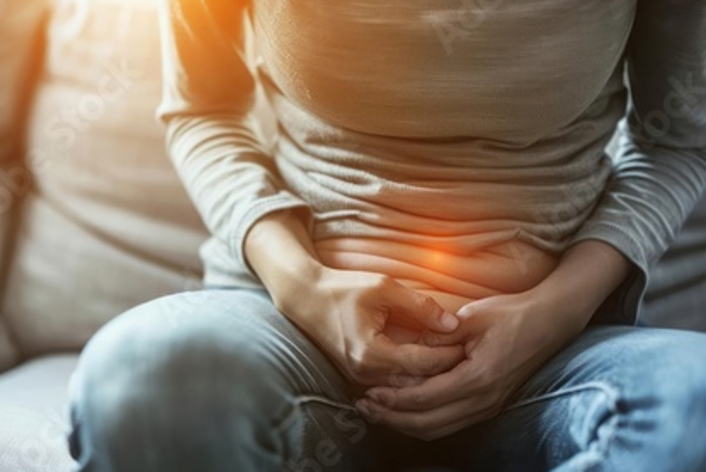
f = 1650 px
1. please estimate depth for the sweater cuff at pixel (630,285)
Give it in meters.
The sweater cuff at pixel (630,285) sits about 1.6 m away.
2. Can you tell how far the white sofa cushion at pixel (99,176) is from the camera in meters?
2.1 m from the camera.
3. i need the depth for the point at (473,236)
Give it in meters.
The point at (473,236) sits about 1.5 m away.
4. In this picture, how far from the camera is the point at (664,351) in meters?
Roughly 1.4 m.
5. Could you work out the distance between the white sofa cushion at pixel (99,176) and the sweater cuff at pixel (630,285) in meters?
Looks like 0.8 m.
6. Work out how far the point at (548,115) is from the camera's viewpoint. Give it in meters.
Roughly 1.5 m.
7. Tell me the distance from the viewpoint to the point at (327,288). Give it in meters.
It's 1.5 m away.
